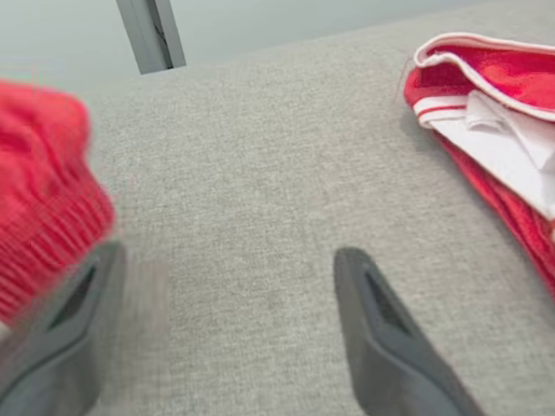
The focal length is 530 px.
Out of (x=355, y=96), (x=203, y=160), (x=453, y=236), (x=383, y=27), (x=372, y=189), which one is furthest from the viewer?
(x=383, y=27)

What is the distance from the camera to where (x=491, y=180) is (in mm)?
211

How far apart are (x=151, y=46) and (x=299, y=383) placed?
0.61 m

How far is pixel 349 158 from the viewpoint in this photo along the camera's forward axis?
24.9 cm

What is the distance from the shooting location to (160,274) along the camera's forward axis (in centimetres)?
20.5

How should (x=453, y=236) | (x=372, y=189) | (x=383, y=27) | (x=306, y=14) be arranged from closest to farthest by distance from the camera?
(x=453, y=236) → (x=372, y=189) → (x=383, y=27) → (x=306, y=14)

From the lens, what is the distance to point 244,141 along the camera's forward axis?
0.908 ft

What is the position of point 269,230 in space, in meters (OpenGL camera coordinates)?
(-0.003, -0.009, -0.217)

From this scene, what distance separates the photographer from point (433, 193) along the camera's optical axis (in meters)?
0.22

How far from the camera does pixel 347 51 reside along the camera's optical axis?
0.36 m

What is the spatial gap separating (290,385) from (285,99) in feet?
0.63

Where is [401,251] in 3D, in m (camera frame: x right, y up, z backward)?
(0.046, -0.016, -0.199)

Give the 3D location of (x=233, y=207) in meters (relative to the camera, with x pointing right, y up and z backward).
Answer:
(-0.019, 0.000, -0.232)

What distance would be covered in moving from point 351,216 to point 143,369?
0.10 metres

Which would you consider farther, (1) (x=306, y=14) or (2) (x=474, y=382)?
(1) (x=306, y=14)

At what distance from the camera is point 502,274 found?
7.31 inches

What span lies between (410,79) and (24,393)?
230mm

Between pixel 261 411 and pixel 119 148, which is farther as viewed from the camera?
pixel 119 148

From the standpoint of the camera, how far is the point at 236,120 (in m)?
0.30

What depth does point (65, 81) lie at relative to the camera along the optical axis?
68.8cm

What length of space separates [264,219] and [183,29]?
51.3 cm

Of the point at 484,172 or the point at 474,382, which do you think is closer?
the point at 474,382

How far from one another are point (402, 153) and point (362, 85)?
0.257ft
